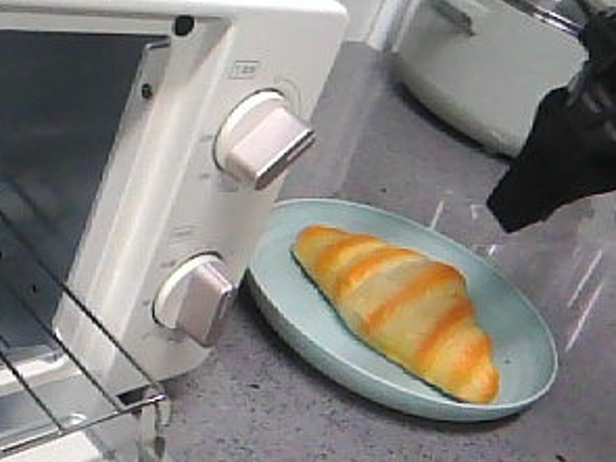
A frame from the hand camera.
est. distance the surface at 539,44 to the surface at 391,187 (meters) = 0.24
estimated depth of the surface at 347,205 (meters) = 0.65
the surface at 5,222 camera range (meters) = 0.42
measured depth of the surface at 105,193 (meters) = 0.38
the surface at 416,333 vs the surface at 539,44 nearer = surface at 416,333
the surface at 391,187-the surface at 410,433 closer to camera = surface at 410,433
